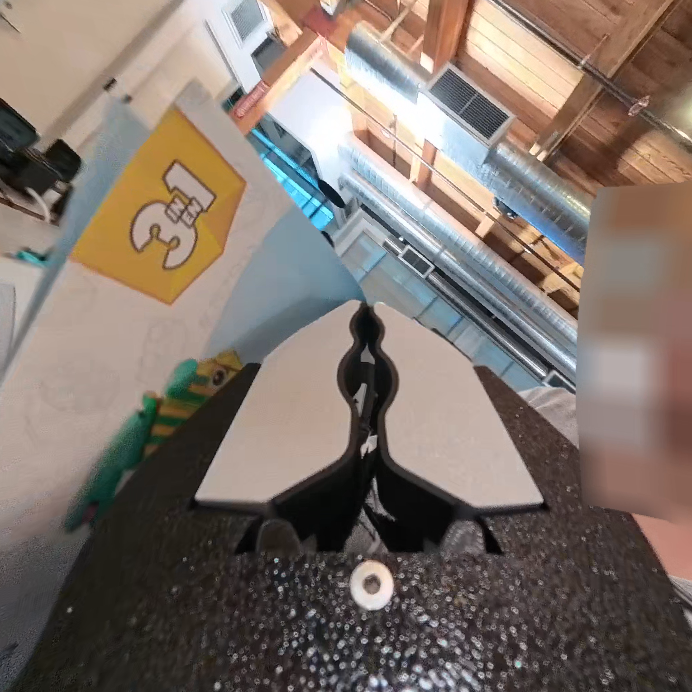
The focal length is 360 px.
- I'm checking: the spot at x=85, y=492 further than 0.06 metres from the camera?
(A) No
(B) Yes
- (B)
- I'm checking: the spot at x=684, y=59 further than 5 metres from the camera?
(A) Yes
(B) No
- (B)
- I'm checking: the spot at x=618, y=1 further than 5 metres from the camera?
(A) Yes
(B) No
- (B)
